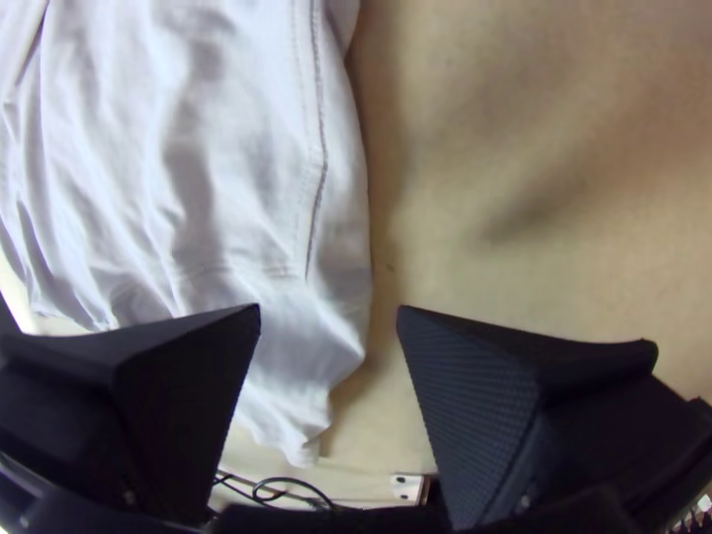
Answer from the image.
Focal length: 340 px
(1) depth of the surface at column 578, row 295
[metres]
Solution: 0.121m
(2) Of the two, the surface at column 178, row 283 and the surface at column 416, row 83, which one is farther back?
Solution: the surface at column 178, row 283
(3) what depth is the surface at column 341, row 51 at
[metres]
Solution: 0.097m
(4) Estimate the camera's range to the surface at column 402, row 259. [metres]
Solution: 0.135m
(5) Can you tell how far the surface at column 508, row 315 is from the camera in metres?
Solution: 0.135m
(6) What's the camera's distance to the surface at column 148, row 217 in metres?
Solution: 0.156m
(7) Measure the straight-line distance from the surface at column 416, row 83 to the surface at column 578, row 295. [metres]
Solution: 0.106m
